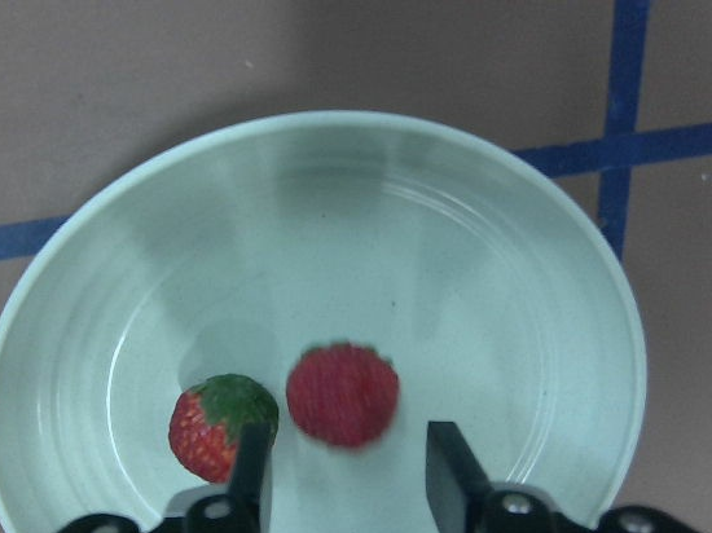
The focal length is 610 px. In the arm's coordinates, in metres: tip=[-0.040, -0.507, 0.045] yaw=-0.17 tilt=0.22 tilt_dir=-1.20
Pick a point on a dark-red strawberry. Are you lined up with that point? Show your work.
Dark-red strawberry: at (212, 410)
Going straight down, the gripper lands at: (335, 396)
Error right in the picture ≈ -0.037 m
Error up in the picture ≈ 0.006 m, after correcting for the viewing angle (in raw pixels, the point is below the landing spot)
Picture right, in the arm's axes = (cos(yaw), sin(yaw)) = (cos(-0.17), sin(-0.17)) = (0.986, -0.169)
Picture up, in the arm's axes = (-sin(yaw), cos(yaw)) = (0.169, 0.986)
Move = error right × picture right + error up × picture up = -0.037 × (0.986, -0.169) + 0.006 × (0.169, 0.986) = (-0.035, 0.012) m
Goal = tip + move = (-0.040, -0.507) + (-0.035, 0.012) = (-0.075, -0.495) m
Length of the move = √((-0.035)² + 0.012²) = 0.037 m
Lined up (within 0.02 m)? 0.037 ≥ 0.02, so no
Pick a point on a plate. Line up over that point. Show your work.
Plate: at (276, 236)
Going straight down, the gripper lands at: (335, 396)
Error right in the picture ≈ -0.016 m
Error up in the picture ≈ 0.050 m
Picture right, in the arm's axes = (cos(yaw), sin(yaw)) = (cos(-0.17), sin(-0.17)) = (0.986, -0.169)
Picture up, in the arm's axes = (-sin(yaw), cos(yaw)) = (0.169, 0.986)
Move = error right × picture right + error up × picture up = -0.016 × (0.986, -0.169) + 0.050 × (0.169, 0.986) = (-0.007, 0.052) m
Goal = tip + move = (-0.040, -0.507) + (-0.007, 0.052) = (-0.047, -0.455) m
Length of the move = √((-0.007)² + 0.052²) = 0.052 m
Already lined up (within 0.02 m)? 0.052 ≥ 0.02, so no
